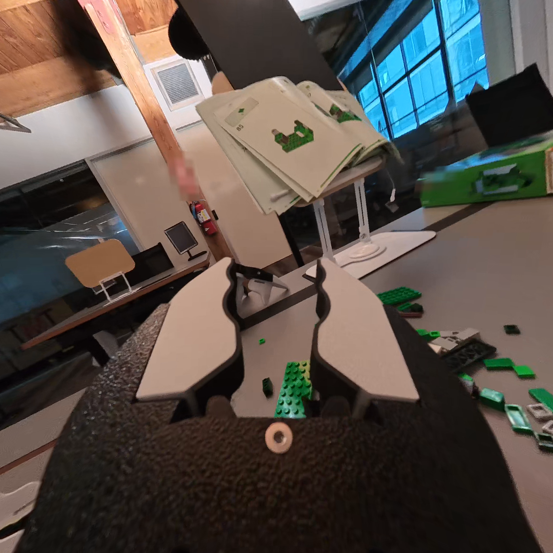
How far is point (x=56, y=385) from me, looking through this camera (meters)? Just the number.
2.83

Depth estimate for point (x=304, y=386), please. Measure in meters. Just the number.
0.21

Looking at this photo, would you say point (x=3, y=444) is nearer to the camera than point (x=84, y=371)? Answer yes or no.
Yes.

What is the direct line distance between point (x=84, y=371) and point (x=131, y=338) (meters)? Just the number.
3.84

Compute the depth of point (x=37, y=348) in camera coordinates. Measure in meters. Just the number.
3.51

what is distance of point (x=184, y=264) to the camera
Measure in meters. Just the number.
2.06

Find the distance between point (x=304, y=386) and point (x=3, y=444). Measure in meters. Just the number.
0.61

